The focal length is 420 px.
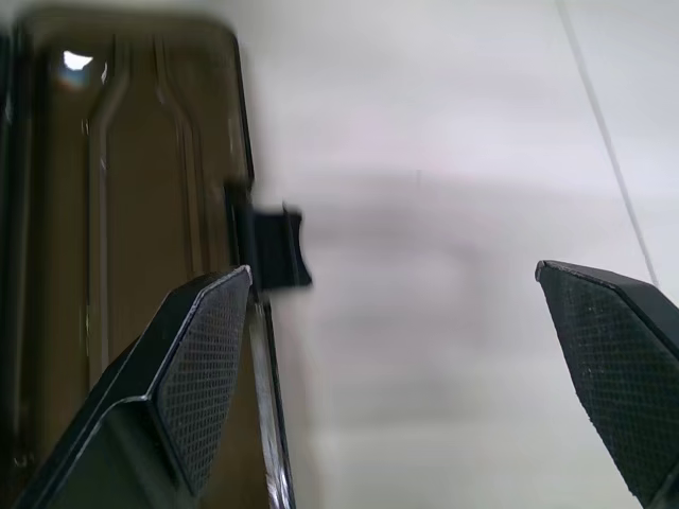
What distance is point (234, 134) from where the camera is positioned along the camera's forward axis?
17.4 centimetres

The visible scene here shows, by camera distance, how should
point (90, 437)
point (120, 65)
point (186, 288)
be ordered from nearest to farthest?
point (90, 437) < point (186, 288) < point (120, 65)

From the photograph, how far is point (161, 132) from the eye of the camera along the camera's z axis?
0.165 m

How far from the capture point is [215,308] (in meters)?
0.080

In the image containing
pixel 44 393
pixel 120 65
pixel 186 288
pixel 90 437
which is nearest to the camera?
pixel 90 437

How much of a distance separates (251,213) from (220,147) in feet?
0.112

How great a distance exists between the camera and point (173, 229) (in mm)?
153

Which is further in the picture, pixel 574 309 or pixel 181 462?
pixel 574 309

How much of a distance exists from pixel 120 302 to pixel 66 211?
40 mm

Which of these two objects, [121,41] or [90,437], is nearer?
[90,437]

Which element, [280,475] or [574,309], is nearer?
[574,309]

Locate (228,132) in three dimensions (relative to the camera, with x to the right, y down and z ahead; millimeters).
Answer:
(-44, -51, 173)

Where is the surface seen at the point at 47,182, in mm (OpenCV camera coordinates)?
(-104, -26, 150)

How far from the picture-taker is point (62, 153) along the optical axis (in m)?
0.154

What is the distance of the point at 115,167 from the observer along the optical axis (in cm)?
15.5

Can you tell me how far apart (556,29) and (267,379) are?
29.0 cm

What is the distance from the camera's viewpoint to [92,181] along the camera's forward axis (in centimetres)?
15.1

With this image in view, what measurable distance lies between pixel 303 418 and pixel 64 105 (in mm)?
148

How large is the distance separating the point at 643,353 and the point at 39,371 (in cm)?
15.7

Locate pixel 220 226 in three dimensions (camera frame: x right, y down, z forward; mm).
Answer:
(-43, -11, 158)

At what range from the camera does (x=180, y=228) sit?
0.154m

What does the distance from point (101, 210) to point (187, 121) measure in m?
0.050

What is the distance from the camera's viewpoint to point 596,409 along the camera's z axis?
79 millimetres
